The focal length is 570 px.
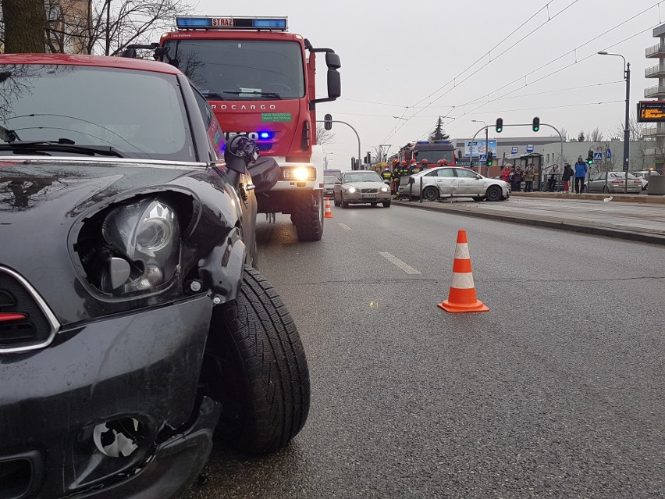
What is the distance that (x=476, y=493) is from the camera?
76.5 inches

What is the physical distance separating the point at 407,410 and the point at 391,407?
77mm

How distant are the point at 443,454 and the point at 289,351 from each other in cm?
77

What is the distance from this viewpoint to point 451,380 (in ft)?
9.95

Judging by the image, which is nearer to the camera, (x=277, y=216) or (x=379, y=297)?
(x=379, y=297)

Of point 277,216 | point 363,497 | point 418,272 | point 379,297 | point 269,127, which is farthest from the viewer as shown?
point 277,216

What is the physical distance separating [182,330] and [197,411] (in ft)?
0.92

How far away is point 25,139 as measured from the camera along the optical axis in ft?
8.27

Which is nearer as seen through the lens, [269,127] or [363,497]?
[363,497]

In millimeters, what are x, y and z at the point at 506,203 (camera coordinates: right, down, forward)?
(7002, -1848, 23000)

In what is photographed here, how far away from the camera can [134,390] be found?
1435 millimetres

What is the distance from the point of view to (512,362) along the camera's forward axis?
10.9ft

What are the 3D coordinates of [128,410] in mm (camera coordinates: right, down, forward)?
(-508, 400, 1427)

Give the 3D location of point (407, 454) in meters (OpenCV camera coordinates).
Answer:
(0.29, 0.79, 2.21)

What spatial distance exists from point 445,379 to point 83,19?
22041mm

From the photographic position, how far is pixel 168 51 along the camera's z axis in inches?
322

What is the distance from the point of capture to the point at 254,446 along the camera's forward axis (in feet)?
6.66

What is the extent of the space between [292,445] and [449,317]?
2.42 metres

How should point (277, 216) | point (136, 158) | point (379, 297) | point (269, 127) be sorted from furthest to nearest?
point (277, 216) → point (269, 127) → point (379, 297) → point (136, 158)

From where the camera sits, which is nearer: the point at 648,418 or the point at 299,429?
the point at 299,429

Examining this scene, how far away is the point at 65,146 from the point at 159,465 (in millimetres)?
1562

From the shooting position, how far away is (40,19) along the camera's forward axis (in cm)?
1213

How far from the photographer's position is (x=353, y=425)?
2.49 meters
